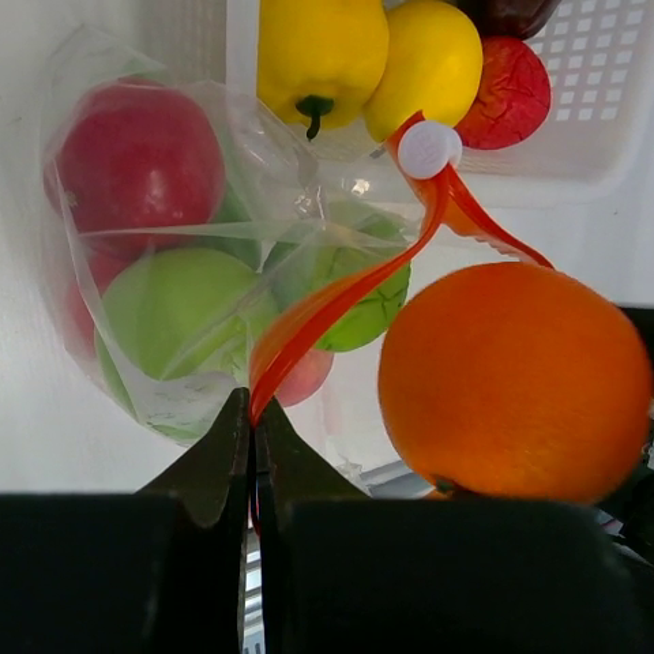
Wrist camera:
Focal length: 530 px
Question: In terms of depth, which comes first from the camera: the white slider or the red apple at (514, 98)?
Answer: That's the white slider.

